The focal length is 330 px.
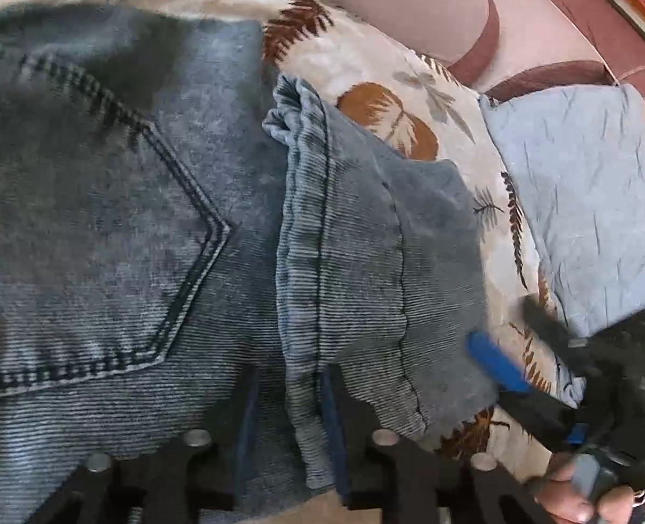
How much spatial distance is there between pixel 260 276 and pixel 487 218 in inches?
12.38

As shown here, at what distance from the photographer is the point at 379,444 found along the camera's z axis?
74 mm

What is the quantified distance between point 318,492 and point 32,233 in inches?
5.74

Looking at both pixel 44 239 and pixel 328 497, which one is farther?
pixel 328 497

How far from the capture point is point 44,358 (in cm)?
6.6

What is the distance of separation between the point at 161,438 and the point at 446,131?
1.327ft

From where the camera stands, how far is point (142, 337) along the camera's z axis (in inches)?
3.60

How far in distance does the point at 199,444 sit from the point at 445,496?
0.06m

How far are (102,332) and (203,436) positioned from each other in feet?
0.15

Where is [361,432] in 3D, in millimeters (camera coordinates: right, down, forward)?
(12, 46, 82)

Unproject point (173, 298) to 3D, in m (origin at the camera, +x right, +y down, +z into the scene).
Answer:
(-0.050, 0.012, 0.103)

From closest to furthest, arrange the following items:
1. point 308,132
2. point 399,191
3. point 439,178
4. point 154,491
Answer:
point 154,491 < point 308,132 < point 399,191 < point 439,178

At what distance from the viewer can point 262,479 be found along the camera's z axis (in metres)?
0.10

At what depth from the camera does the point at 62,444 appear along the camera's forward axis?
60mm

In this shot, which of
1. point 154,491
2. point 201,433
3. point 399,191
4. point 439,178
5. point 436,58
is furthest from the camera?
point 436,58

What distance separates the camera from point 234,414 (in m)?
0.09

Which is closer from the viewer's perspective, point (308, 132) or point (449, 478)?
point (449, 478)

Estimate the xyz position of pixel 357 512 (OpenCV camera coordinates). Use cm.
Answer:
(2.2, 12.8, 13.4)

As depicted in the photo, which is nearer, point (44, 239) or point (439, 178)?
point (44, 239)

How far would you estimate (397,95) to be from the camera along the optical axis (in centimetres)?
31.2

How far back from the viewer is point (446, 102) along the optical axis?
1.382 ft

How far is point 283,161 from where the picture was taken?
14.9 centimetres

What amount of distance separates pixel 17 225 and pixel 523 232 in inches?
22.37
